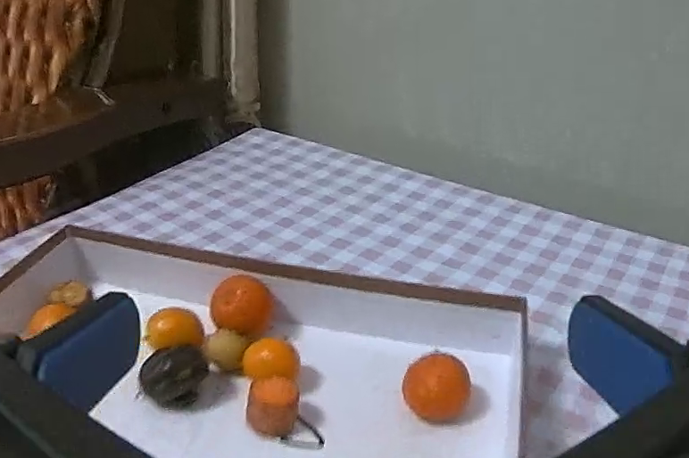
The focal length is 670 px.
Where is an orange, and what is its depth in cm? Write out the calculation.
Position in the image: (434, 385)
Opposite edges: (402, 387), (470, 387)
Size in pixels = 470 − 402 = 68 px
Actual size ≈ 3.7 cm
Depth = focal length × actual size / size in pixels = 670 × 3.7 / 68 = 36.5 cm
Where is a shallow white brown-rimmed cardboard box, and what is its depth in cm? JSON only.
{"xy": [354, 328], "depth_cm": 41.7}
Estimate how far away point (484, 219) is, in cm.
58.5
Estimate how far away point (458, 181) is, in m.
0.71
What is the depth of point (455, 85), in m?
0.68
